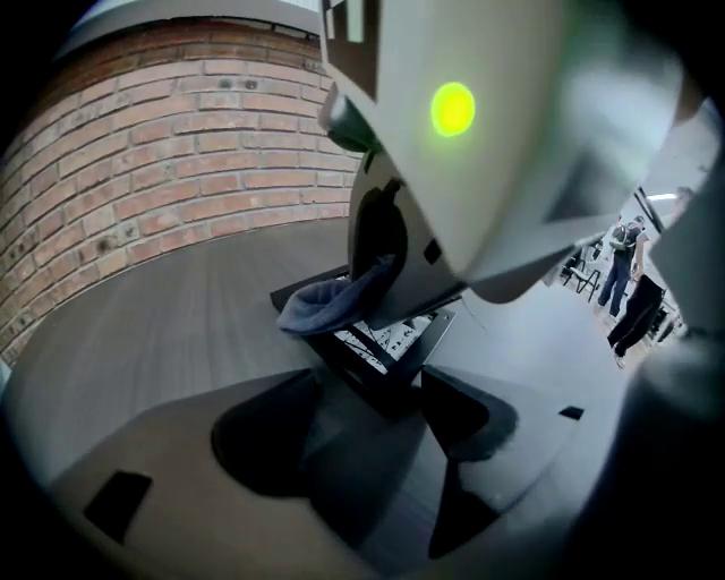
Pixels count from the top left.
> I'd like to know the distance between point [329, 428] and point [505, 370]. Use cm.
approximately 14.6 cm
> What's the range from the camera to point [213, 247]? Use cm.
approximately 32.5 cm
> Has point [399, 333] got more than 5.7 cm of space between it and the camera? (yes/no)
yes
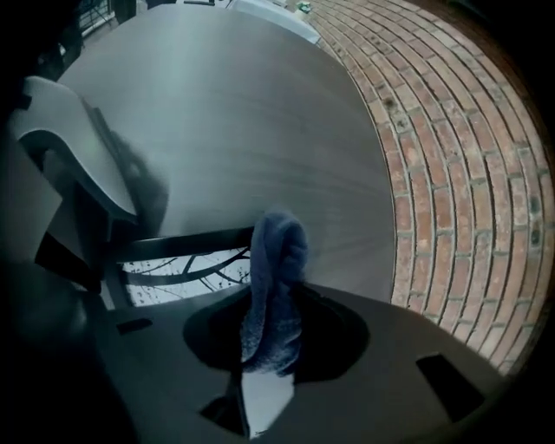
> I'd like to know the distance between point [343, 206] and point [180, 293]. Use cm.
approximately 22.4 cm
> What's the range from the camera to point [343, 206]? Use cm.
approximately 19.1 cm
> Has point [323, 131] got more than 10 cm of space between it and the camera? (yes/no)
yes
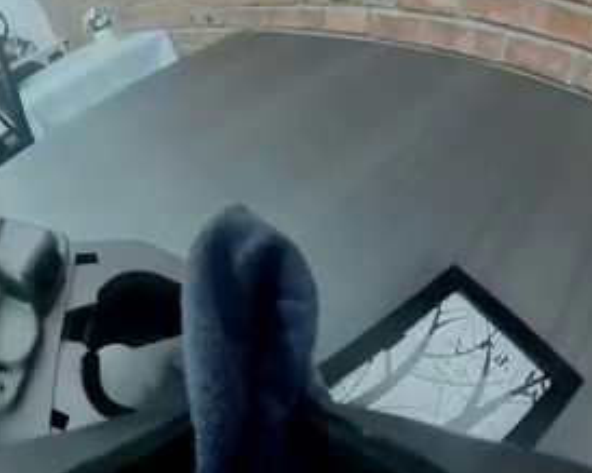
> I'd like to know the distance between point [418, 288] and point [510, 7]. Use cm.
approximately 44.8 cm
> What's the range from the camera to point [100, 70]? Use cm.
approximately 95.5 cm
> Has point [510, 7] got more than 20 cm of space between it and the camera? (yes/no)
yes
